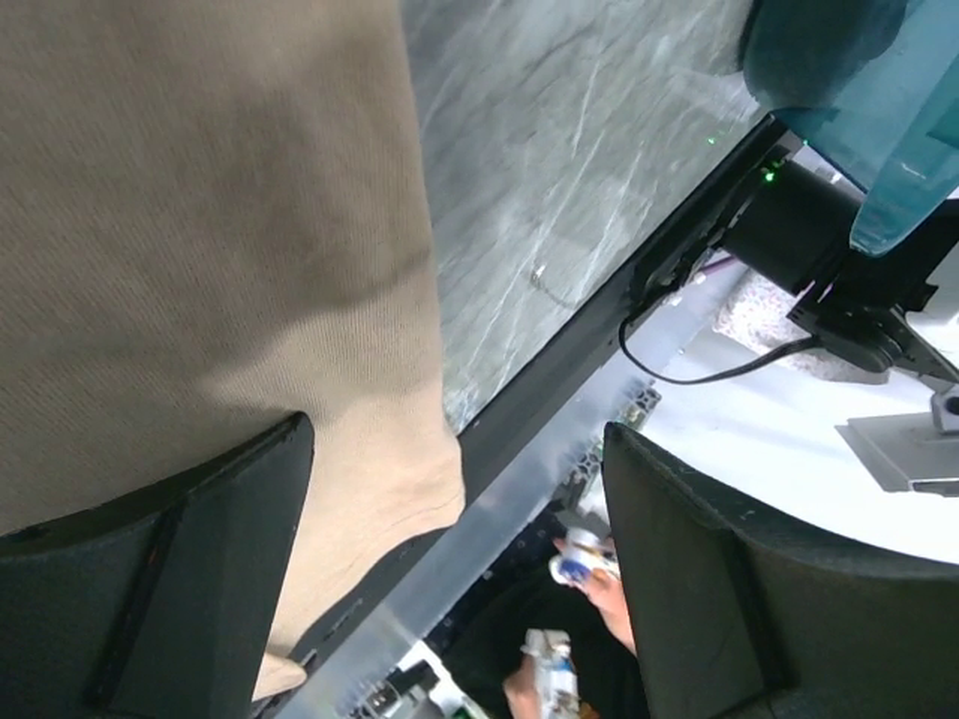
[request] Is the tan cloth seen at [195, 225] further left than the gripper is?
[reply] yes
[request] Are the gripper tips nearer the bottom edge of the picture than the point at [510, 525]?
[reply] no
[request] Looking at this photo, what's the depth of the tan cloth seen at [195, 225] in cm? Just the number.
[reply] 9.1
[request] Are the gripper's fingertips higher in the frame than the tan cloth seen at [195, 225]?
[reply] no
